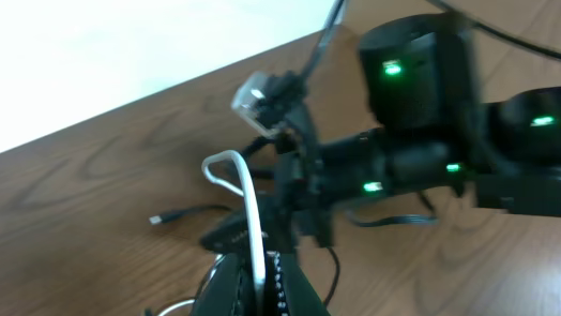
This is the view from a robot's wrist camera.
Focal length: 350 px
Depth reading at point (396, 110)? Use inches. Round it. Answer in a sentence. Its depth is about 9 inches.
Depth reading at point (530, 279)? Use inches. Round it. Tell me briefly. Close to 22 inches.
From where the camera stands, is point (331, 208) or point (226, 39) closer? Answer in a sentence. Point (331, 208) is closer to the camera.
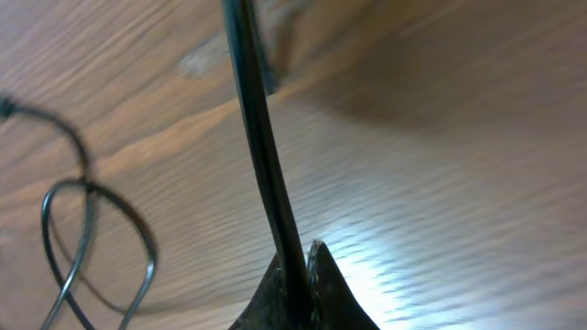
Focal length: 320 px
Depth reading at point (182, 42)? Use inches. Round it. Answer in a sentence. Its depth is about 8 inches.
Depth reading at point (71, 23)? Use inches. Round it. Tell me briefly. Close to 8 inches.
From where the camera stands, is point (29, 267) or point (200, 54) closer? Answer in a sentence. Point (200, 54) is closer to the camera.
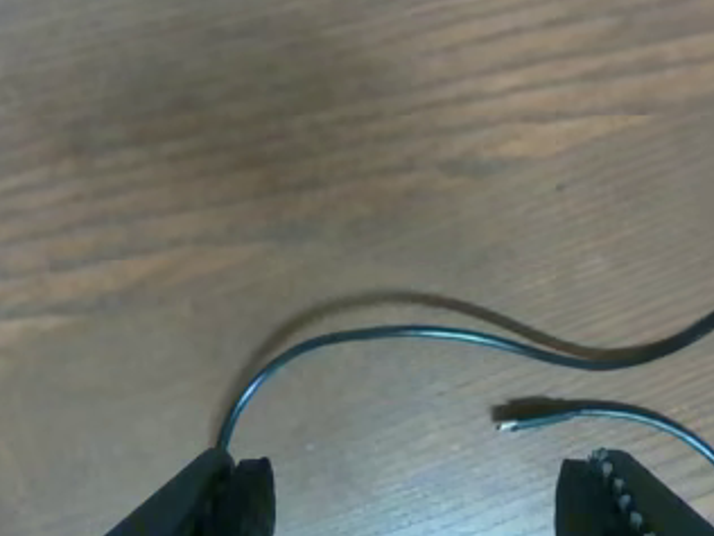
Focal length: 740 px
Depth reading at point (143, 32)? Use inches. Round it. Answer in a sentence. Its depth is about 13 inches.
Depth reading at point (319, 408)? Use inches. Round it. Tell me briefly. Close to 12 inches.
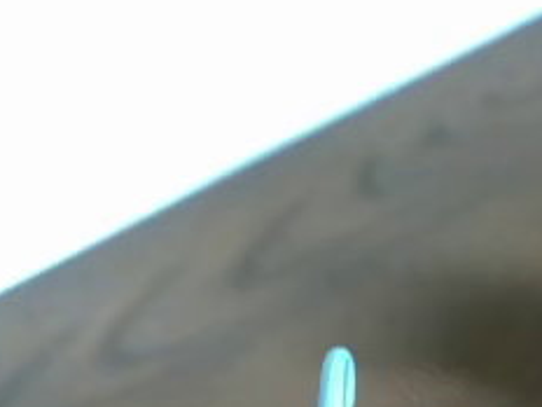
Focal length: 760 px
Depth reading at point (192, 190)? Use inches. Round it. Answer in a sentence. Its depth is about 25 inches.
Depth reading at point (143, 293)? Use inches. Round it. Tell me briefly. Close to 22 inches.
